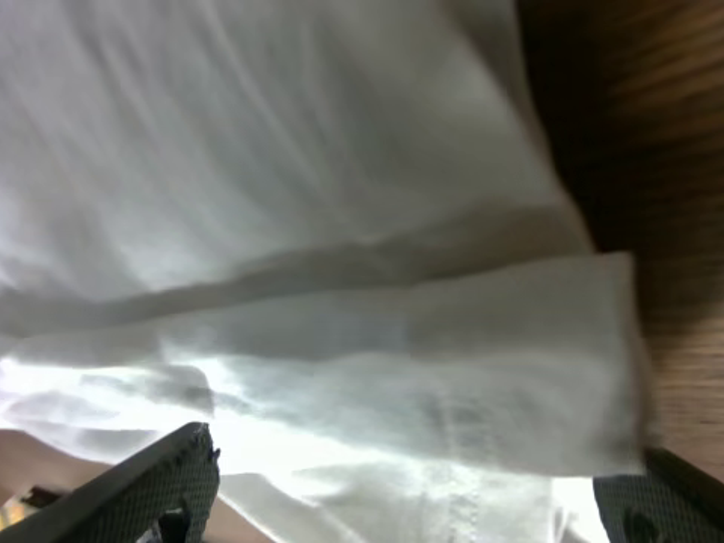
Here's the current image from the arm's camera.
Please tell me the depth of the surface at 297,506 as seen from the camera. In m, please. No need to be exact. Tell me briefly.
Seen from the camera, the surface at 297,506 lies at a depth of 0.15 m.

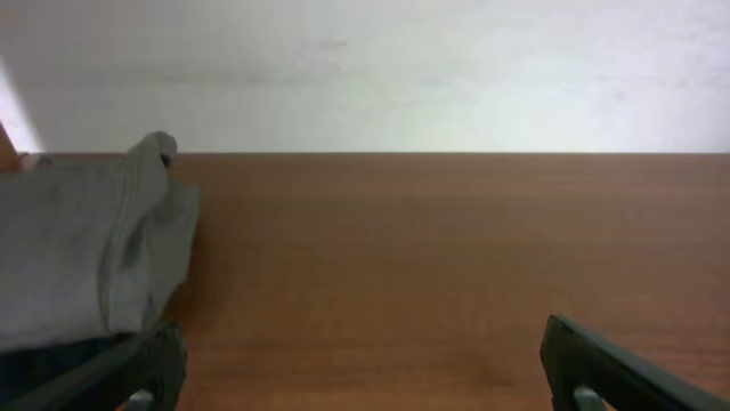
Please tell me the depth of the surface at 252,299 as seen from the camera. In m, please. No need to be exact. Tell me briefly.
Seen from the camera, the surface at 252,299 lies at a depth of 0.34 m.

